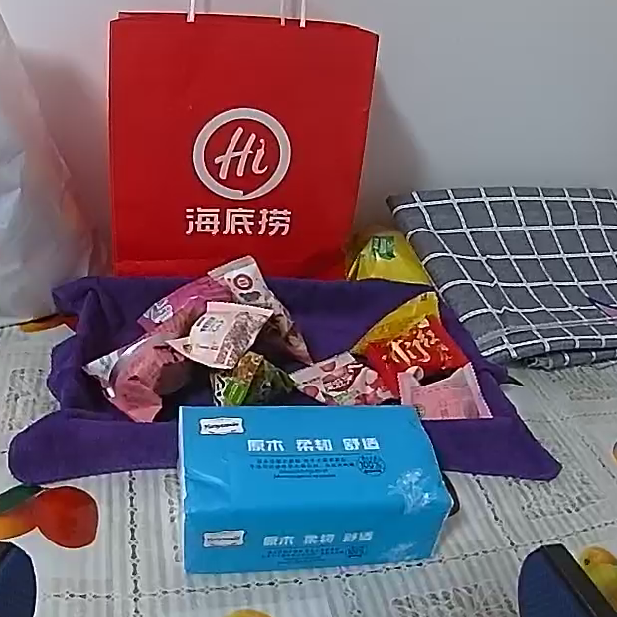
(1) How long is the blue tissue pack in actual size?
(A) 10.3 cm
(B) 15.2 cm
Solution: (B) 15.2 cm
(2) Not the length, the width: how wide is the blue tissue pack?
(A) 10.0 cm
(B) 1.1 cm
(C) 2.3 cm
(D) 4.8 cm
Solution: (A) 10.0 cm
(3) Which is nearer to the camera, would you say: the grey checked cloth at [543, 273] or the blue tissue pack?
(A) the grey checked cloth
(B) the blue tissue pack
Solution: (B) the blue tissue pack
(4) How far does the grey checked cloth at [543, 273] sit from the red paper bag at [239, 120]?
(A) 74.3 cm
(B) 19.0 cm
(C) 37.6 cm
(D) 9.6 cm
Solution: (C) 37.6 cm
